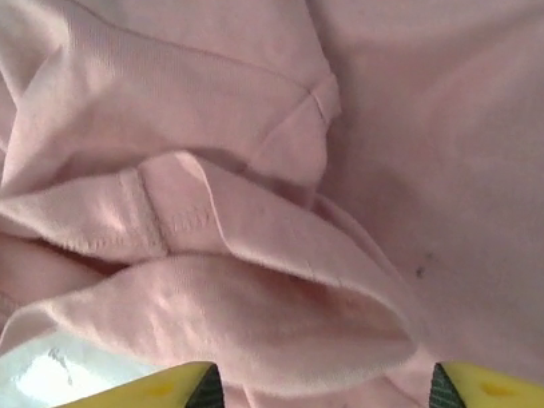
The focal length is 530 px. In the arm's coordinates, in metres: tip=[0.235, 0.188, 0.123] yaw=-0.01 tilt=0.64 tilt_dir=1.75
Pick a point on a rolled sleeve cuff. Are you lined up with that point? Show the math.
Rolled sleeve cuff: pixel (163, 290)
Where the gripper would land if lowered vertically: (353, 348)
Error right in the image: about -0.055 m
Error up in the image: about 0.016 m
Image right, in the arm's axes = (cos(yaw), sin(yaw)) = (cos(-0.01), sin(-0.01)) = (1.000, -0.010)
Image up, in the arm's axes = (-sin(yaw), cos(yaw)) = (0.010, 1.000)
Move = error right * image right + error up * image up = -0.055 * (1.000, -0.010) + 0.016 * (0.010, 1.000) = (-0.055, 0.017) m
Goal = tip + move = (0.235, 0.188) + (-0.055, 0.017) = (0.180, 0.205) m
Length of the move = sqrt((-0.055)^2 + 0.017^2) = 0.058 m
Lined up (within 0.02 m)? 0.058 >= 0.02, so no
